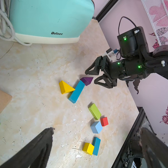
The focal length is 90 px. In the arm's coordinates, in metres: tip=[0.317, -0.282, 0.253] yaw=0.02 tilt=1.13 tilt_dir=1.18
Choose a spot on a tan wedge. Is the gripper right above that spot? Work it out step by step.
Tan wedge: pixel (1, 99)
Where the gripper would land: (37, 135)
Error right in the image ≈ -0.097 m
Error up in the image ≈ 0.066 m
Image right, in the arm's axes = (cos(yaw), sin(yaw)) = (cos(0.02), sin(0.02)) = (1.000, 0.020)
Image up, in the arm's axes = (-sin(yaw), cos(yaw)) = (-0.020, 1.000)
Move = error right × image right + error up × image up = -0.097 × (1.000, 0.020) + 0.066 × (-0.020, 1.000) = (-0.098, 0.064) m
Target = tip + move = (0.317, -0.282) + (-0.098, 0.064) = (0.219, -0.218) m
Length of the move = √((-0.098)² + 0.064²) = 0.117 m
Lined up (within 0.02 m)? 0.117 ≥ 0.02, so no
